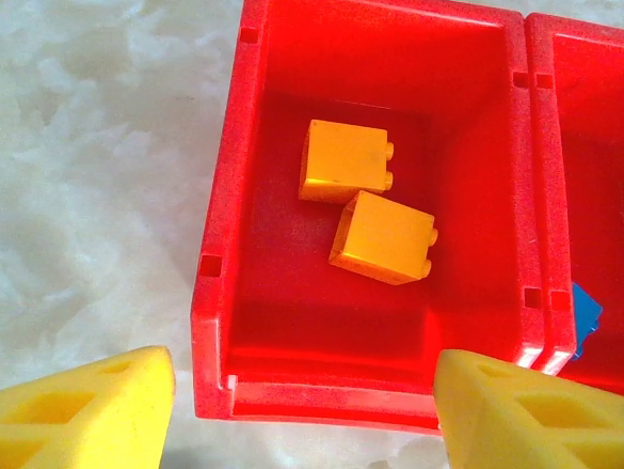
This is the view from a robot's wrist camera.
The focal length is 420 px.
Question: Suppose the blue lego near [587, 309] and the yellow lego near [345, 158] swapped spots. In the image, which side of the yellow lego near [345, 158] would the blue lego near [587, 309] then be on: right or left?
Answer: left

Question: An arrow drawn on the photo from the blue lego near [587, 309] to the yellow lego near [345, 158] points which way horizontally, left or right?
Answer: left

